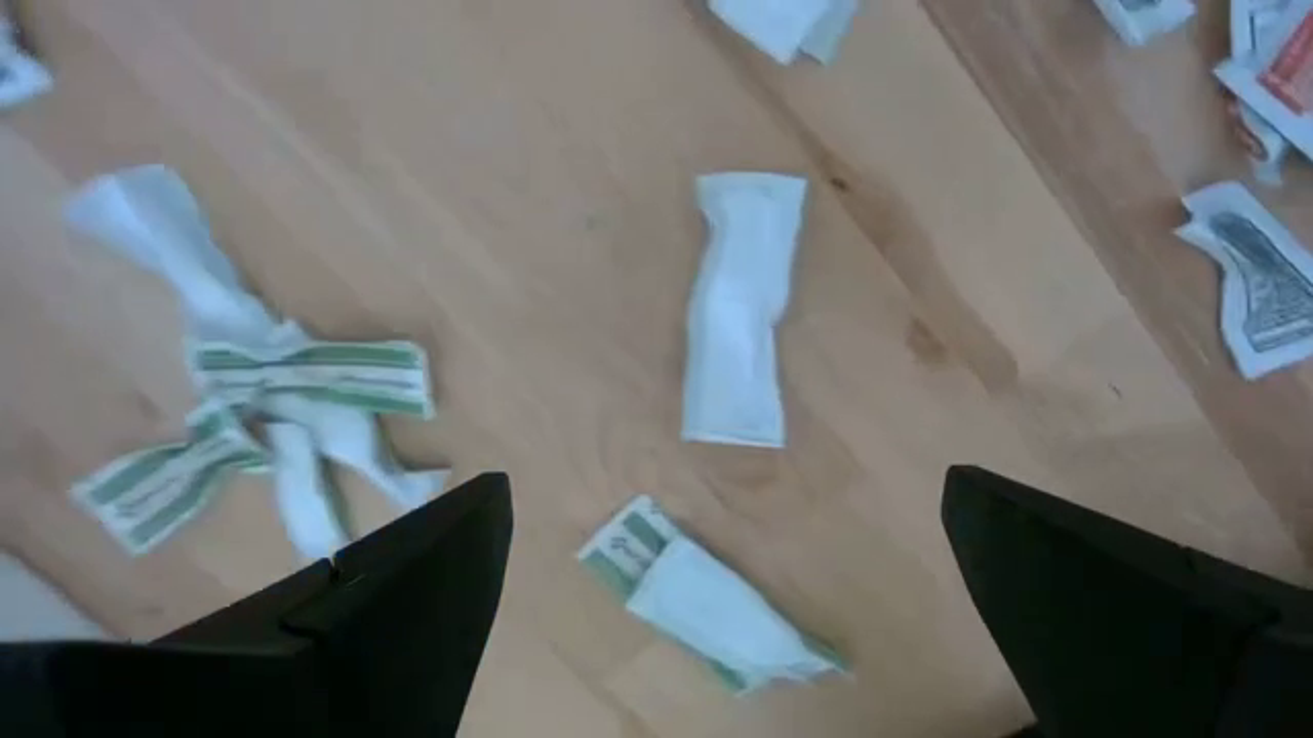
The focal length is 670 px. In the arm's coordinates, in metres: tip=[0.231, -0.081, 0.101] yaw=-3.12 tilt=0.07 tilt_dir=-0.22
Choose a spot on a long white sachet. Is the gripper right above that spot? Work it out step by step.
Long white sachet: pixel (739, 308)
Spot straight below the gripper: (719, 327)
Offset right in the picture ~ 0.005 m
Offset up in the picture ~ 0.007 m
Picture right, in the arm's axes = (cos(yaw), sin(yaw)) = (cos(-3.12), sin(-3.12)) = (-1.000, -0.022)
Picture up, in the arm's axes = (-sin(yaw), cos(yaw)) = (0.022, -1.000)
Move = offset right * picture right + offset up * picture up = 0.005 * (-1.000, -0.022) + 0.007 * (0.022, -1.000) = (-0.005, -0.007) m
Goal = tip + move = (0.231, -0.081) + (-0.005, -0.007) = (0.226, -0.088) m
Length of the move = sqrt((-0.005)**2 + (-0.007)**2) = 0.009 m
Lined up (within 0.02 m)? 0.009 < 0.02, so yes
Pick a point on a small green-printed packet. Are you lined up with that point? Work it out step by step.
Small green-printed packet: pixel (630, 546)
Spot straight below the gripper: (719, 327)
Offset right in the picture ~ -0.031 m
Offset up in the picture ~ -0.085 m
Picture right, in the arm's axes = (cos(yaw), sin(yaw)) = (cos(-3.12), sin(-3.12)) = (-1.000, -0.022)
Picture up, in the arm's axes = (-sin(yaw), cos(yaw)) = (0.022, -1.000)
Move = offset right * picture right + offset up * picture up = -0.031 * (-1.000, -0.022) + (-0.085) * (0.022, -1.000) = (0.029, 0.086) m
Goal = tip + move = (0.231, -0.081) + (0.029, 0.086) = (0.260, 0.005) m
Length of the move = sqrt(0.029**2 + 0.086**2) = 0.091 m
Lined up (within 0.02 m)? 0.091 >= 0.02, so no
